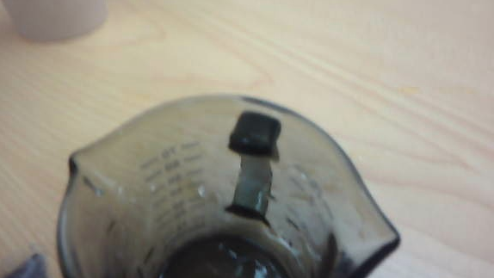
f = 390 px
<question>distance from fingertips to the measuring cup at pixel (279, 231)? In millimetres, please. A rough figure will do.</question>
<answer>42</answer>
